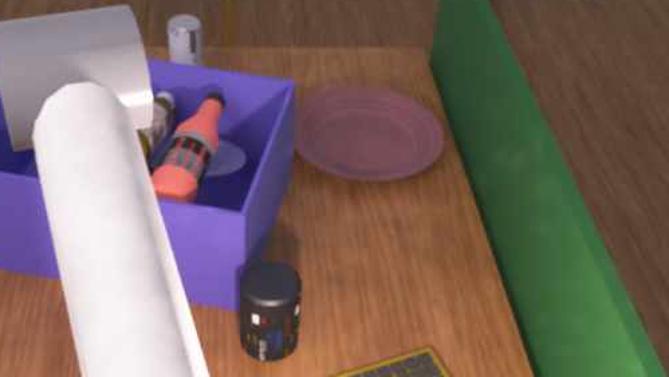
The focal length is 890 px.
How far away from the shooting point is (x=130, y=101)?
65.4cm

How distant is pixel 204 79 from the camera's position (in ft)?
4.256

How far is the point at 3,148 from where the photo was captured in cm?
126.5

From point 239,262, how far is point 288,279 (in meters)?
0.079

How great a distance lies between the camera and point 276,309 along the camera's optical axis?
1033 millimetres

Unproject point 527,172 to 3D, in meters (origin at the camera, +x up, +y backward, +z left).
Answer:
(0.021, -1.187, -0.258)

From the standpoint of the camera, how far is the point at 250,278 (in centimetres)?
105.4

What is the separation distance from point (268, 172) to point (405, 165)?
0.308 metres

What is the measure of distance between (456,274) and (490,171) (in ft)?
0.650

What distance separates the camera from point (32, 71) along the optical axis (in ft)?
2.042

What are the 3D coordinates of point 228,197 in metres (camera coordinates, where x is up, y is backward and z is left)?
(-0.014, -1.327, 0.159)

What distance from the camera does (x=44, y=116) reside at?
628 mm

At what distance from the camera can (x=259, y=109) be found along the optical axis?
1.313 metres

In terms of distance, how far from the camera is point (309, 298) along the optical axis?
1.185 m

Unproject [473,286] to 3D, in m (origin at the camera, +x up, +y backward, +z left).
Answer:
(-0.135, -1.223, -0.193)

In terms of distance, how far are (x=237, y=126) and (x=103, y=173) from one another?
2.434 ft
